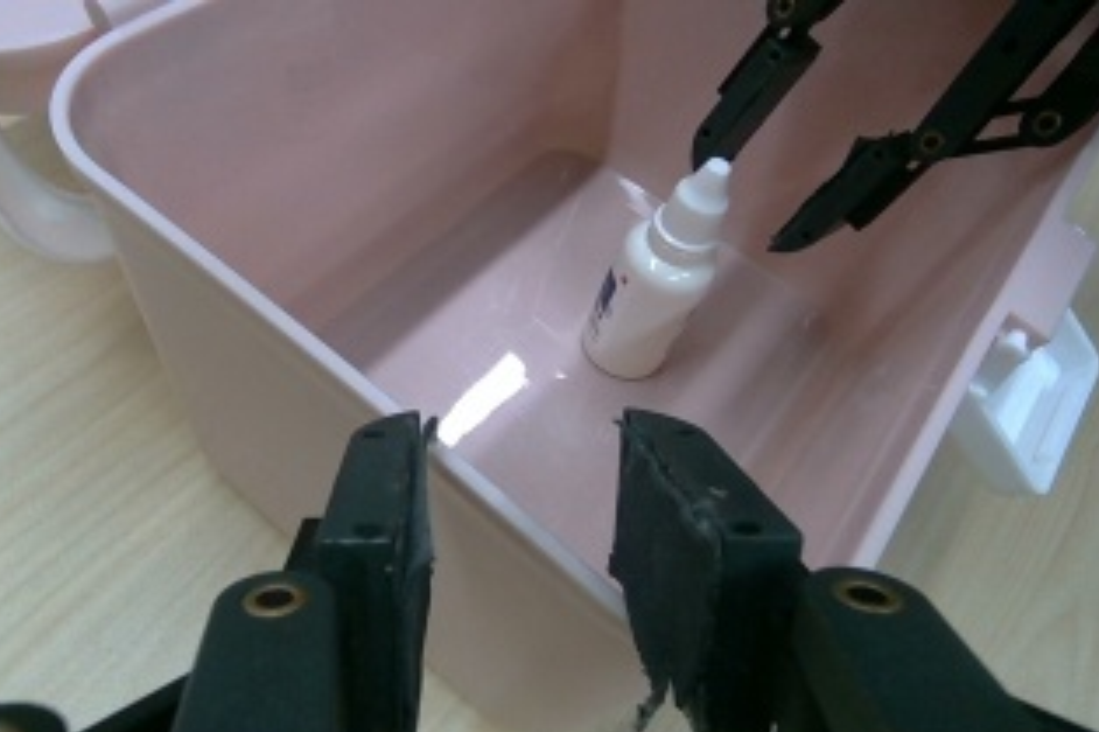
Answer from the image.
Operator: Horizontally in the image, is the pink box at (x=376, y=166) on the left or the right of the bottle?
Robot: left
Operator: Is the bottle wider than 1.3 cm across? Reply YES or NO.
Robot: YES
